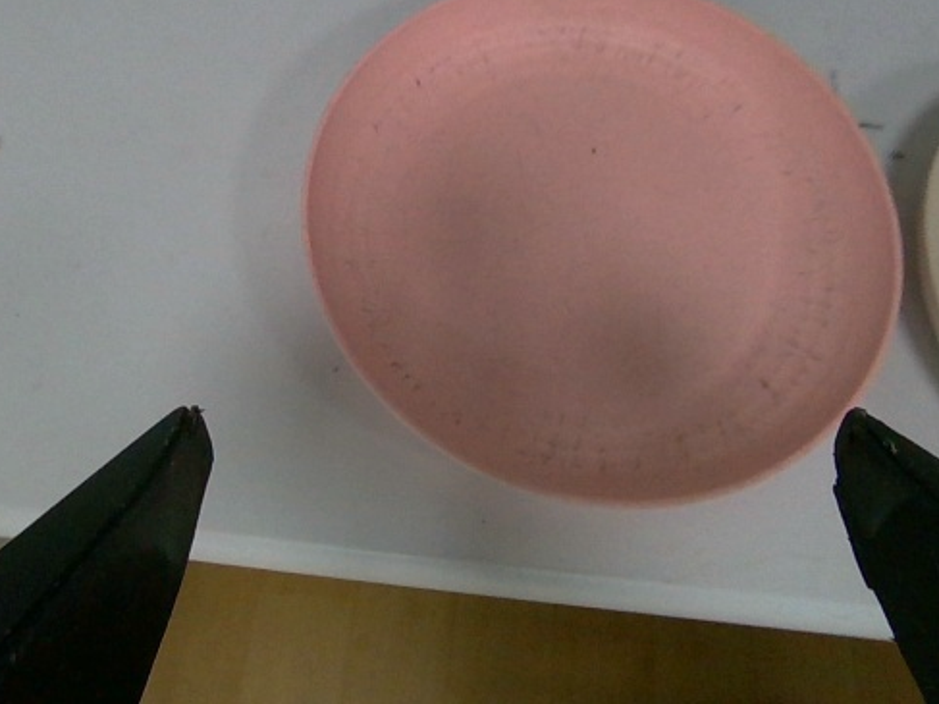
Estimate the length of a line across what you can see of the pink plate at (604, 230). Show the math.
True span: about 22.1 cm
Edges: (307, 239), (897, 239)
Span in pixels = 897 - 307 = 590 px
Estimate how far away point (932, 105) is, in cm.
35.6
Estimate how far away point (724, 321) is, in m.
0.305
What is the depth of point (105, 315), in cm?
29.8
